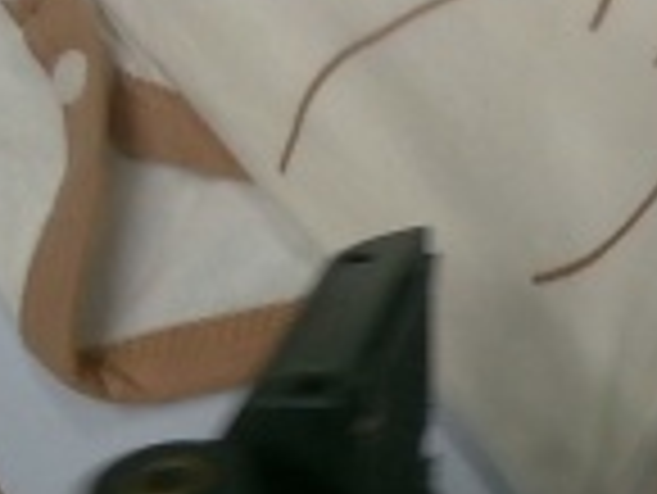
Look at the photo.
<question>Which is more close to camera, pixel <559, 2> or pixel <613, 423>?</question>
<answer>Pixel <613, 423></answer>
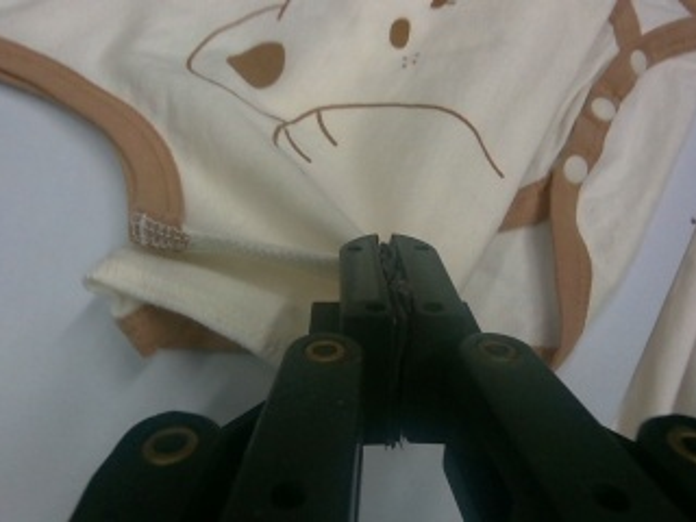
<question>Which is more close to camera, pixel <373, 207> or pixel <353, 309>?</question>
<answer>Pixel <353, 309></answer>
